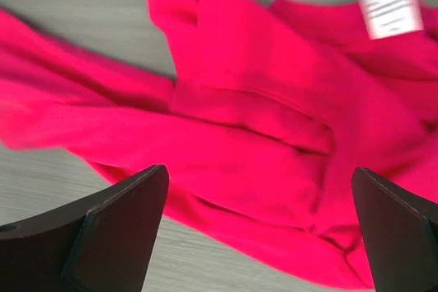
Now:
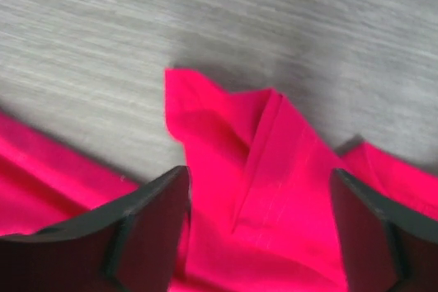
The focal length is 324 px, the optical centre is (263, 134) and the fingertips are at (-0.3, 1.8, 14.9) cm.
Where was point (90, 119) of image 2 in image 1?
[107, 31]
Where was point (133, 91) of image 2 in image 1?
[130, 4]
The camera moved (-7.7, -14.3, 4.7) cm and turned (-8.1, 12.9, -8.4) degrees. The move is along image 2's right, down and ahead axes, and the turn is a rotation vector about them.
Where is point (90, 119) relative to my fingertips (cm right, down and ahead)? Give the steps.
In image 1: (107, 31)
Lens distortion: small
Corrected for the turn = (107, 31) rotated by (8.1, -12.9, 8.4) degrees = (14, -76)
Shift in y = -76 - 119 = -195 px
Pixels from centre = -76 - 134 = -210 px
Depth = (focal length * move down - pixels from centre * move ahead) / shift = (324 * (-14.3) - (-210) * 4.7) / (-195) = (-4633.2 - (-987)) / (-195) = -3646.2 / (-195) = 18.7 cm
Right of the camera = (x - centre x) * depth / focal length = (90 - 263) * 18.7 / 324 = -10.0 cm
Down from the camera = (y - centre y) * depth / focal length = (119 - 134) * 18.7 / 324 = -0.9 cm
Offset = (right, down, depth) - fingertips = (-10.0, -0.9, 18.7) - (-0.3, 1.8, 14.9) = (-9.7, -2.7, 3.8) cm
Is that point where the fingertips would close? no
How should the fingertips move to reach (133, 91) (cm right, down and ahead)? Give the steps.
In image 1: (130, 4)
Lens distortion: small
Corrected for the turn = (130, 4) rotated by (8.1, -12.9, 8.4) degrees = (49, -103)
Shift in y = -103 - 91 = -194 px
Pixels from centre = -103 - 134 = -237 px
Depth = (focal length * move down - pixels from centre * move ahead) / shift = (324 * (-14.3) - (-237) * 4.7) / (-194) = (-4633.2 - (-1113.9)) / (-194) = -3519.3 / (-194) = 18.1 cm
Right of the camera = (x - centre x) * depth / focal length = (133 - 263) * 18.1 / 324 = -7.3 cm
Down from the camera = (y - centre y) * depth / focal length = (91 - 134) * 18.1 / 324 = -2.4 cm
Offset = (right, down, depth) - fingertips = (-7.3, -2.4, 18.1) - (-0.3, 1.8, 14.9) = (-7.0, -4.2, 3.2) cm
Is that point where the fingertips would close? no
